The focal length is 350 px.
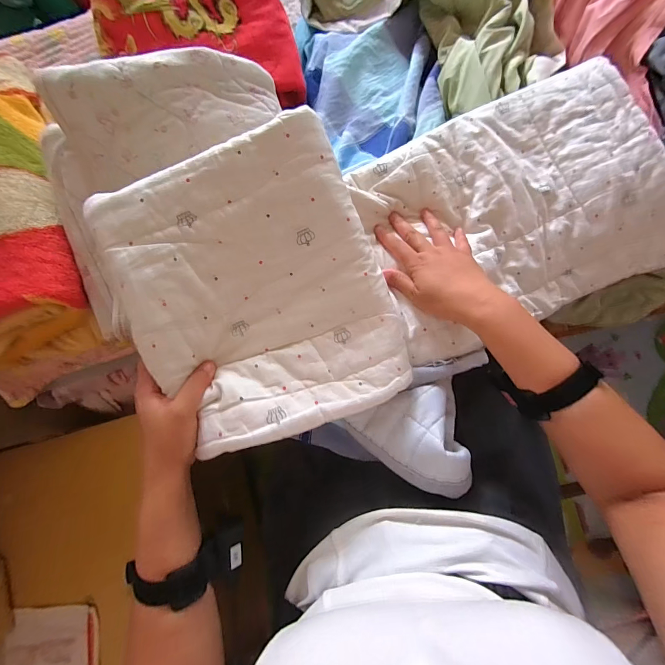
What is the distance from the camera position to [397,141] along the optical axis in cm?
50.8

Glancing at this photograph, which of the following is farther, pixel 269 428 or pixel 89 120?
pixel 89 120

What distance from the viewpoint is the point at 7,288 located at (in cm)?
41.0

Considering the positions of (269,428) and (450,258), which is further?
(450,258)

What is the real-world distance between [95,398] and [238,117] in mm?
611

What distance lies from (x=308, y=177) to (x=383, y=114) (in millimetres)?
311

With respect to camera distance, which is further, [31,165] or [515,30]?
[515,30]

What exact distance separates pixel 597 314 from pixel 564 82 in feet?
1.164

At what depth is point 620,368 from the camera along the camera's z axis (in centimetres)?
103.0

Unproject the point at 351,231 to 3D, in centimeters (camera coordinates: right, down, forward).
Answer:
(2.0, -10.3, 36.0)

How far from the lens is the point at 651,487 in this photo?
0.303 meters

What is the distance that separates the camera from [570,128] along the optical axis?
1.530 feet

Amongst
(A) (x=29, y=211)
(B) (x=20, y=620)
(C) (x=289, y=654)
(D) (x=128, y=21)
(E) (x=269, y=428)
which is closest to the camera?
(C) (x=289, y=654)

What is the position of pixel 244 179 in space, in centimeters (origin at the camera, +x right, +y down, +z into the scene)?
(-8.2, -14.4, 33.0)

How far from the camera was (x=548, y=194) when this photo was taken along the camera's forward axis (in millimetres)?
470

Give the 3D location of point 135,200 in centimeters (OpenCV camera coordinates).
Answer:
(-18.0, -12.0, 32.0)

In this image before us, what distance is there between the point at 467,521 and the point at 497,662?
16.8 centimetres

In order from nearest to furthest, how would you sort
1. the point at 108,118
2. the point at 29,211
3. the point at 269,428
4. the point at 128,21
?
the point at 269,428, the point at 108,118, the point at 29,211, the point at 128,21

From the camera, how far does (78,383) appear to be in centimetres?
67.3

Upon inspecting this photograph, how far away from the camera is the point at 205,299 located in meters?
0.348

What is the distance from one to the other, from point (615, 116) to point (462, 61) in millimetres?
224

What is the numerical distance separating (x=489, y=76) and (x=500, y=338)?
1.336 ft

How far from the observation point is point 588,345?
3.535 ft
